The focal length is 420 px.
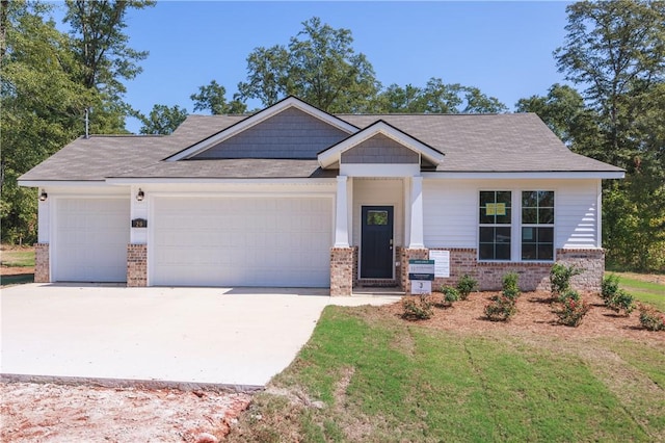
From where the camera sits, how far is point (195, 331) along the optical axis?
683cm

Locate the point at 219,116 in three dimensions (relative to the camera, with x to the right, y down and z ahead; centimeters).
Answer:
(-427, -395, 1588)

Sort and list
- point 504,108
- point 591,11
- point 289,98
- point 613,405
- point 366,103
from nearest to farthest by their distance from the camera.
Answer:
point 613,405 → point 289,98 → point 591,11 → point 366,103 → point 504,108

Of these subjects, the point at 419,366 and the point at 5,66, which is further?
the point at 5,66

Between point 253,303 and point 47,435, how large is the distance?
18.2ft

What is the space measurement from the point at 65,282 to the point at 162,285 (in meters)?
3.14

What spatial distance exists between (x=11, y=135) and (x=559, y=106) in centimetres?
3049

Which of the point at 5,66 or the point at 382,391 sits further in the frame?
the point at 5,66

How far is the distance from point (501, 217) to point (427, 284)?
2.75m

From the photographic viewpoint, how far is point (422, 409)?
451 cm

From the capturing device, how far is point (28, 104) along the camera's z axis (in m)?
19.4

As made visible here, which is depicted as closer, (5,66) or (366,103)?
(5,66)

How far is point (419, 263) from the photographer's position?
9531mm

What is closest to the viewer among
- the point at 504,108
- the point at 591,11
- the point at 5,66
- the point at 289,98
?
the point at 289,98

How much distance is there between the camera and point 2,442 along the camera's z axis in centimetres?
357

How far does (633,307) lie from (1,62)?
78.9ft

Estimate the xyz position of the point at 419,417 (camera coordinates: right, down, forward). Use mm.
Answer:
(904, 2040, 4371)

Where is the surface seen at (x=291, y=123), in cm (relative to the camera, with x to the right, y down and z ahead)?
(-124, -296, 1266)

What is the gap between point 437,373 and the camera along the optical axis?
17.2 ft

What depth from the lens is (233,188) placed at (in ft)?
36.4

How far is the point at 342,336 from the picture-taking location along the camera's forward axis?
6473mm

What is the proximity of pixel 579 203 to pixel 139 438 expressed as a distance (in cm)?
1058

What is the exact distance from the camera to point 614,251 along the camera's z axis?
706 inches
